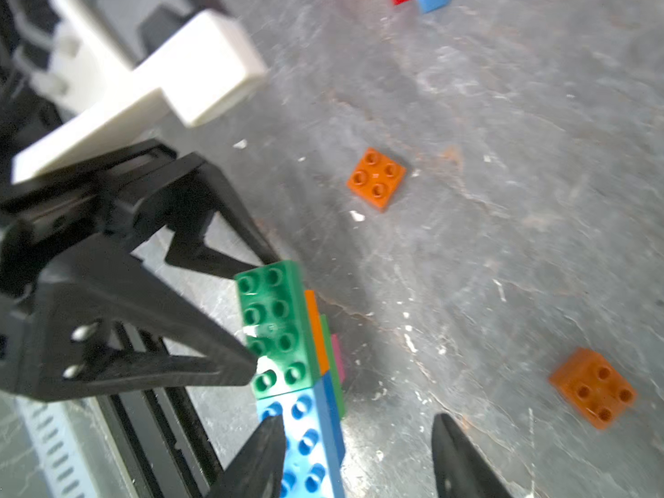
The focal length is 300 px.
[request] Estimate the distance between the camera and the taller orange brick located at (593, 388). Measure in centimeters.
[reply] 17.1
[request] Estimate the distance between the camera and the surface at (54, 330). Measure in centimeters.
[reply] 10.7
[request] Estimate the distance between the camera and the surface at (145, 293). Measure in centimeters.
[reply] 11.1
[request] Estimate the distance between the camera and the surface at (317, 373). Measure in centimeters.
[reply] 16.6
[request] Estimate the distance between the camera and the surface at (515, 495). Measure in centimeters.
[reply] 19.3
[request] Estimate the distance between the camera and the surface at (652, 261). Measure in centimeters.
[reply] 18.8
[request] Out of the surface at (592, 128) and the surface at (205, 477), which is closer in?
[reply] surface at (592, 128)
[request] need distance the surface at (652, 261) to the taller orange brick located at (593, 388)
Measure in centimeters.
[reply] 9.3
